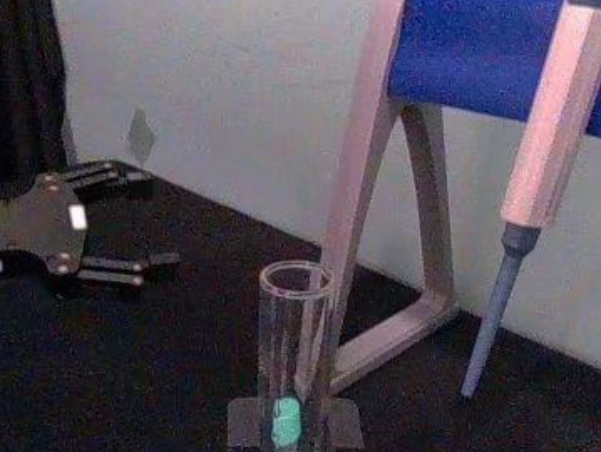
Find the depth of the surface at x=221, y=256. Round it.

65 cm

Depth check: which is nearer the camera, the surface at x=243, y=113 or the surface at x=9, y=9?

the surface at x=243, y=113

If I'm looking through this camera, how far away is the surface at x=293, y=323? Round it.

14 cm

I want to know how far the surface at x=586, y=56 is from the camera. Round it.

29 cm

